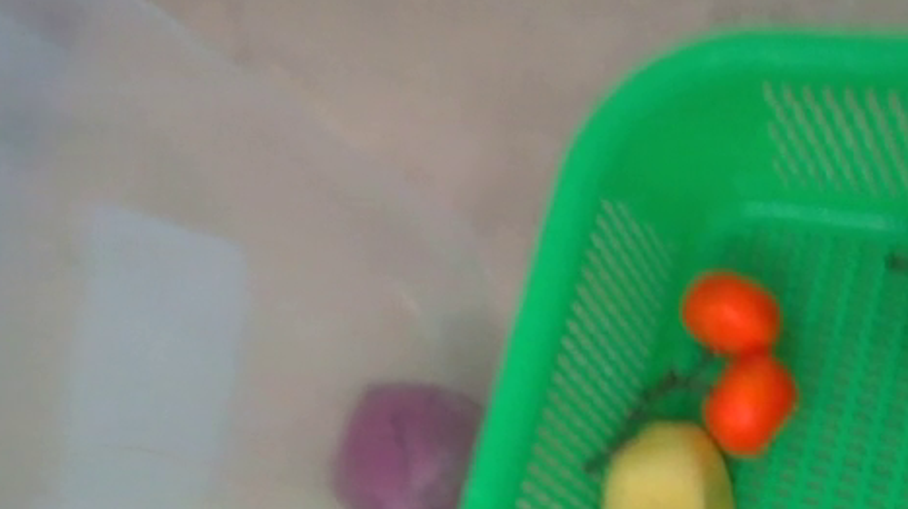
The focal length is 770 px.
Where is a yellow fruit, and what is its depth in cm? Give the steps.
Position in the image: (667, 506)
Edge pixels: (603, 508), (733, 508)
Size in the image = 733 - 603 = 130 px
True size ≈ 5.4 cm
Distance = focal length × true size / size in the image = 770 × 5.4 / 130 = 32.0 cm
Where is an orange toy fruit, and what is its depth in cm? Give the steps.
Position in the image: (753, 399)
Edge pixels: (720, 443), (780, 362)
Size in the image = √((780 - 720)² + (443 - 362)²) = 101 px
True size ≈ 4.1 cm
Distance = focal length × true size / size in the image = 770 × 4.1 / 101 = 31.3 cm
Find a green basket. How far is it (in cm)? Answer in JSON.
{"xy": [792, 160], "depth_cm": 32.5}
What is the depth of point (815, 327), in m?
0.337
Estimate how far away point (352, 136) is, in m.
0.483
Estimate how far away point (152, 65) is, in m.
0.589
